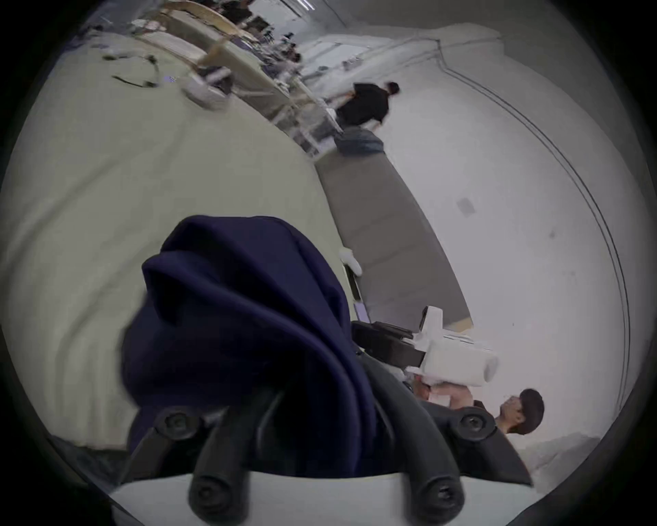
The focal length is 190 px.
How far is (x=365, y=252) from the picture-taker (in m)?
0.797

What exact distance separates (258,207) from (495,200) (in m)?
2.304

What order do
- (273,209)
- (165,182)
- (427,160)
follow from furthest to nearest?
(427,160) > (273,209) > (165,182)

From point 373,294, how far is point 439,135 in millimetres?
2554

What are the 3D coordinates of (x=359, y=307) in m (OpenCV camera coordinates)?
(0.117, 0.168, 0.725)

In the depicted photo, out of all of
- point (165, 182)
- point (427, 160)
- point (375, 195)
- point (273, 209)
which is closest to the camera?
point (165, 182)

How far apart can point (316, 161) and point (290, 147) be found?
0.646 ft

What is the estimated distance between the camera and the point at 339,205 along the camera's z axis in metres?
0.913

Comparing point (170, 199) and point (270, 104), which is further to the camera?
point (270, 104)

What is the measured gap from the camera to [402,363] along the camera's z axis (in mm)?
223

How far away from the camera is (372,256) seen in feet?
2.552

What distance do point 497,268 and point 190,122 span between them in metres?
2.369

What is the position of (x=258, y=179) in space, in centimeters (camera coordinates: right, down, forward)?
(-21.2, -25.5, 53.2)

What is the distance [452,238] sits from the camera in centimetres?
175.1

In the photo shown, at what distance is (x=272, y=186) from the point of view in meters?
0.586

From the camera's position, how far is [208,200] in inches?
13.36

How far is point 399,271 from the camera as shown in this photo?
709 millimetres

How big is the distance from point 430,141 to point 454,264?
5.437 ft

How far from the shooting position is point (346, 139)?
871 millimetres

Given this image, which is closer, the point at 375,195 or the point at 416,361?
the point at 416,361

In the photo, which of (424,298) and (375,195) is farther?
(375,195)

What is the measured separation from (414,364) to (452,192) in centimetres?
223.3

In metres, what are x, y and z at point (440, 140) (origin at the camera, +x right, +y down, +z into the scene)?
(1.464, -1.618, 1.944)
